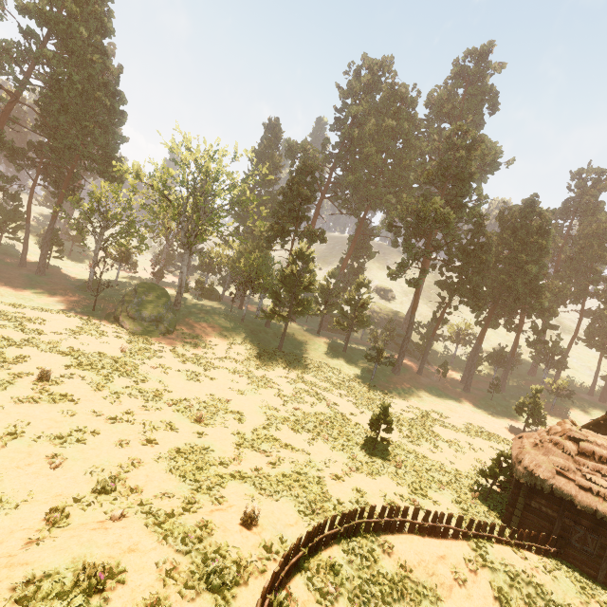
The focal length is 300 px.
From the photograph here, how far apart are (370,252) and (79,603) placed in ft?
203

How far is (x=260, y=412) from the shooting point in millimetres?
22578

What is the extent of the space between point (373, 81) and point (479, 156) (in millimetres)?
31182

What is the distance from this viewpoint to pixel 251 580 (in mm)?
9031

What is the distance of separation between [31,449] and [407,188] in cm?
6158

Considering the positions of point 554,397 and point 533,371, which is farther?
point 533,371

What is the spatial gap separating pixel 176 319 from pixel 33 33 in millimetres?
35379

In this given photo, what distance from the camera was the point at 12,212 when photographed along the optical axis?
4266 cm

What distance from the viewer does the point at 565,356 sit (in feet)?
177

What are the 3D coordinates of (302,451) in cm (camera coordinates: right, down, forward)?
(-9, 915, 1872)

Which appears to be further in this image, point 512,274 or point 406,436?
point 512,274

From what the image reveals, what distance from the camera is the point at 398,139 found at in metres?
53.3

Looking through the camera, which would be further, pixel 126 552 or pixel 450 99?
pixel 450 99

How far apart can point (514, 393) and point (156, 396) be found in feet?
181

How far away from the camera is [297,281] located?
3844 centimetres

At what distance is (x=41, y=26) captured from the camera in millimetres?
34750

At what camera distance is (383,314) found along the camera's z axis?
71.2 m

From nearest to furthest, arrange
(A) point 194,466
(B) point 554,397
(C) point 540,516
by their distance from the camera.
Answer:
(A) point 194,466, (C) point 540,516, (B) point 554,397

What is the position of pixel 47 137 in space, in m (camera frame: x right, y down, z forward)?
(-33.16, -21.59, 39.38)

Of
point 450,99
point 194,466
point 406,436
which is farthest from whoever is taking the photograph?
point 450,99

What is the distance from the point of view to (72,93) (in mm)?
37250

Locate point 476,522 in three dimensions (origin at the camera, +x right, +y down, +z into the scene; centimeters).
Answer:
(934, 1180, 1638)

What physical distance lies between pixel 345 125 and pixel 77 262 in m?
57.1
